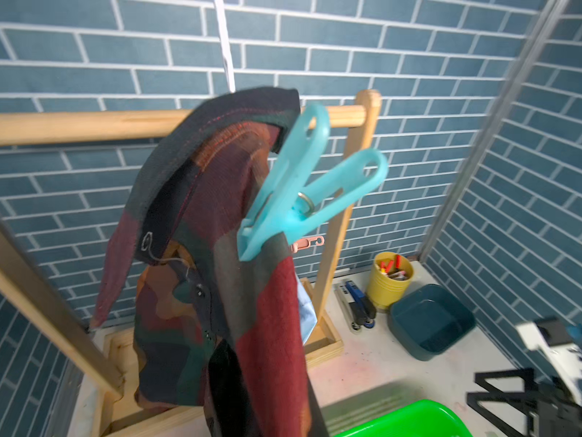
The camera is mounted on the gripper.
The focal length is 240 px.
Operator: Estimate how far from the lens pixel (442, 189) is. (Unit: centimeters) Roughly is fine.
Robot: Around 86cm.
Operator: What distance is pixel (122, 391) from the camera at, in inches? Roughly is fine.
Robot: It's 21in away.
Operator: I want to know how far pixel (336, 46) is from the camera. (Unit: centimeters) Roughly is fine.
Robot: About 49cm.
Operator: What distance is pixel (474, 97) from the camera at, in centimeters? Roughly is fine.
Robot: It's 68cm away.
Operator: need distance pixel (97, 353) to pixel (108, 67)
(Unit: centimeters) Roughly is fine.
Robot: About 48cm, straight-line.
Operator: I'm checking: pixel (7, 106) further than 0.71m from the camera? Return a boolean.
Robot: False
